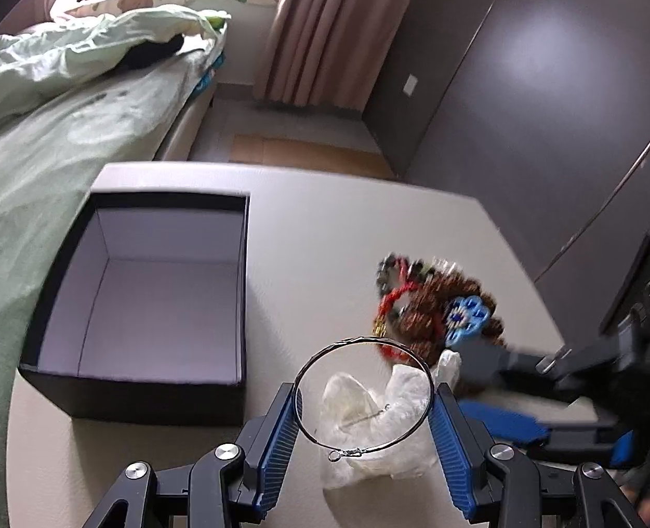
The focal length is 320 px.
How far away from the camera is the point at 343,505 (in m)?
0.12

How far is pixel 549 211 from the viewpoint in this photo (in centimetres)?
58.6

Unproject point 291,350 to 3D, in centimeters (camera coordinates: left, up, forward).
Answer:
(2.0, -5.0, 18.2)

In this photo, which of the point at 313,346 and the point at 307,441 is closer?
the point at 307,441

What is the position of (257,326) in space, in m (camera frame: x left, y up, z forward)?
(0.041, -0.037, 0.188)

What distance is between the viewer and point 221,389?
10.4 centimetres

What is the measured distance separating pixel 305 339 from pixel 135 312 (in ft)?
0.36

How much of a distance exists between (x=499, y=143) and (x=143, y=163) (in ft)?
2.73

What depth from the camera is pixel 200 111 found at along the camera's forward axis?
3.256ft

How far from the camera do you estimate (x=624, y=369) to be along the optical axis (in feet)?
0.21

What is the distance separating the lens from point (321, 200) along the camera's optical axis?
0.953 ft

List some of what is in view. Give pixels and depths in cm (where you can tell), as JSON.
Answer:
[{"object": "red bead strand", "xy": [396, 302]}, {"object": "white desk", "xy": [307, 216], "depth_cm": 26.9}, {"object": "crumpled clear plastic bag", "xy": [375, 429]}, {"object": "thin silver wire bangle", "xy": [362, 398]}]

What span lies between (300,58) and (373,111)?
1.593 ft

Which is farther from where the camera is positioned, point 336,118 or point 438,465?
point 336,118

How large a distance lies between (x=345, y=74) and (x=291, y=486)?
1700 millimetres

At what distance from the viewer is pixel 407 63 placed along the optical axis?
1236 millimetres

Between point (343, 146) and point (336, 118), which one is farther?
point (336, 118)

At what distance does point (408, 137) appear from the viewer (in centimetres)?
121.4
